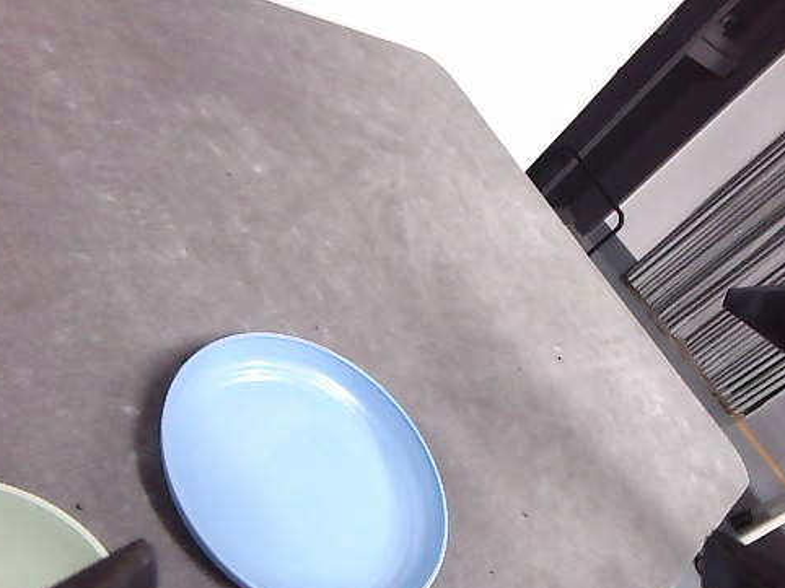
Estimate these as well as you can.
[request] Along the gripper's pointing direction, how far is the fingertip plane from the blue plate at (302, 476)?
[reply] 12.1 inches
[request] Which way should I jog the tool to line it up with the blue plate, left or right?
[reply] left
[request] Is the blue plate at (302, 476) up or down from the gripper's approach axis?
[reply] down
